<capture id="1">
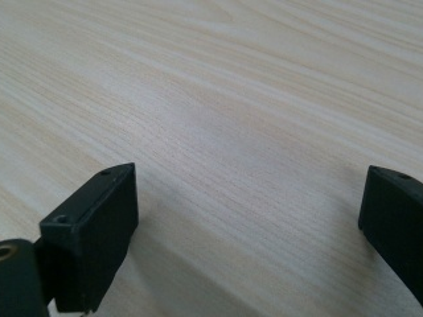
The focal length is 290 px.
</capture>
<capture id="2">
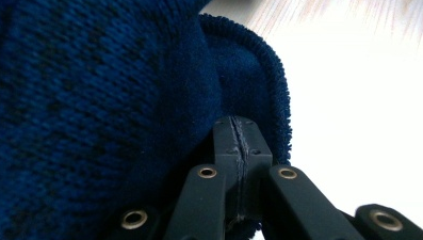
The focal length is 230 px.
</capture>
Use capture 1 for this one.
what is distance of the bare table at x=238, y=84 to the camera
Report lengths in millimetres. The depth is 134mm.
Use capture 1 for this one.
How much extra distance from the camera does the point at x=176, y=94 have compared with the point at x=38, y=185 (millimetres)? 20mm more distance.
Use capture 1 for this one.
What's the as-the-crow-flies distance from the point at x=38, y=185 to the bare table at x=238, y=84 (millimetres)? It's about 94mm.
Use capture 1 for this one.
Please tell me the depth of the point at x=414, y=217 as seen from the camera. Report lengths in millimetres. Somewhere near 64mm.
